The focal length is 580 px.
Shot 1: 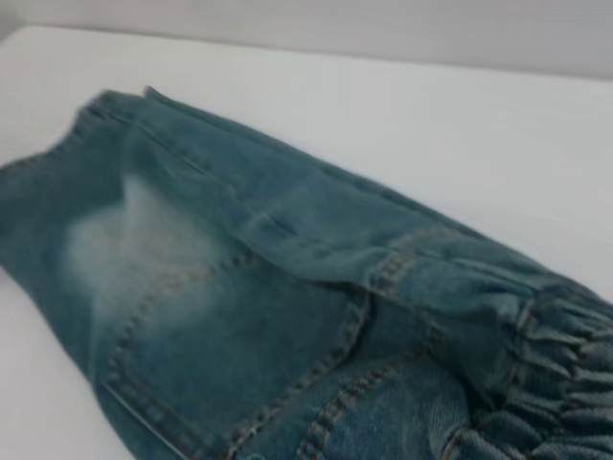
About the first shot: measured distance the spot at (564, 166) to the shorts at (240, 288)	198mm
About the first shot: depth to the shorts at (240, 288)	348mm
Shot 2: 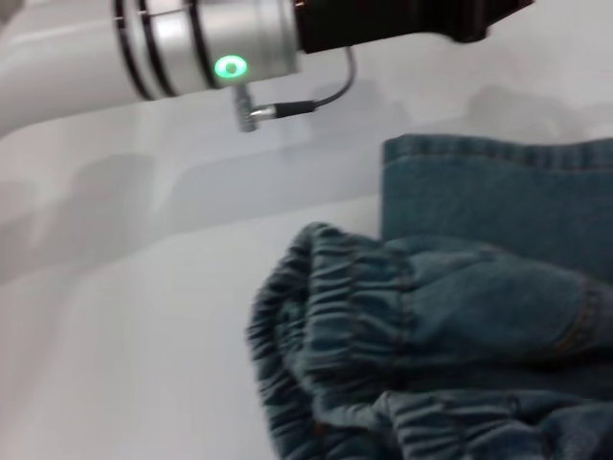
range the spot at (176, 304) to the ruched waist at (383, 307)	168mm
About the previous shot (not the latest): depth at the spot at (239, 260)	364mm
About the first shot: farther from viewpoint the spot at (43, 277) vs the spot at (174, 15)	the spot at (174, 15)
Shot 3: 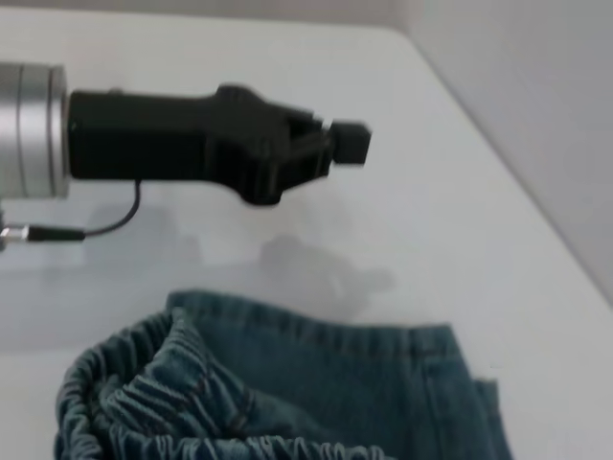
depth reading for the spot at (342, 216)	422mm
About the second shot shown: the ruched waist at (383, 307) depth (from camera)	221mm
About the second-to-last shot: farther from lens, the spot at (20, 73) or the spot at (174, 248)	the spot at (174, 248)
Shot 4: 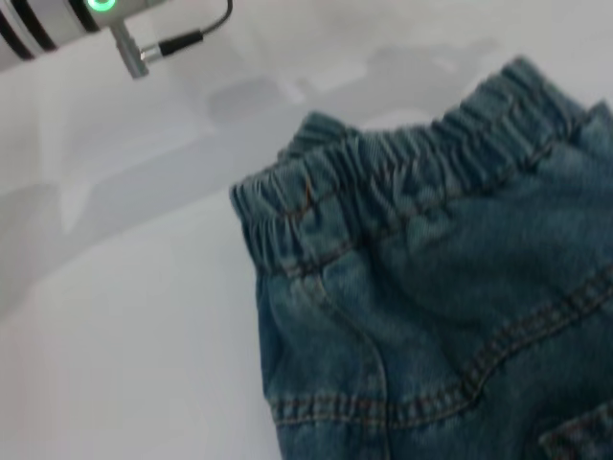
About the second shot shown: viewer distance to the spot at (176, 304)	349mm
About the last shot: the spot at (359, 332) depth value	281mm
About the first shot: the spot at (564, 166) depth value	326mm
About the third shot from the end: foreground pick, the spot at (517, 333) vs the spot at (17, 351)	the spot at (517, 333)
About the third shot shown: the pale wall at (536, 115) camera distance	482mm
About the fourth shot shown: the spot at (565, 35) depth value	422mm
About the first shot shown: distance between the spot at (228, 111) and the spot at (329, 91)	91mm
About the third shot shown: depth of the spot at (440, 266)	404mm
